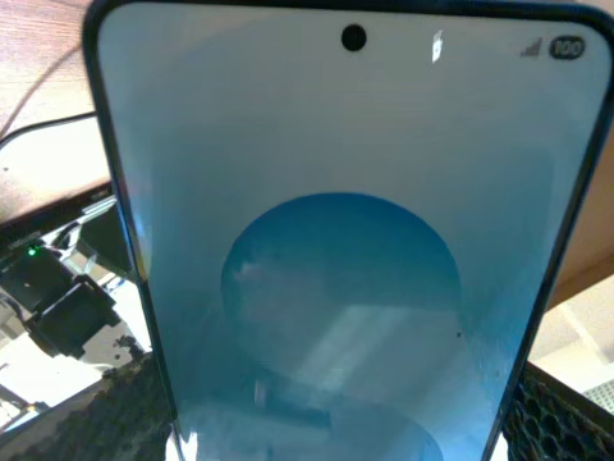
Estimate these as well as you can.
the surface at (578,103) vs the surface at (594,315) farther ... the surface at (594,315)
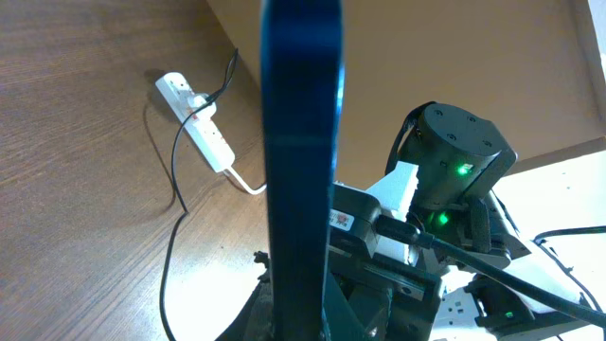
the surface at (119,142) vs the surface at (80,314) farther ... the surface at (119,142)
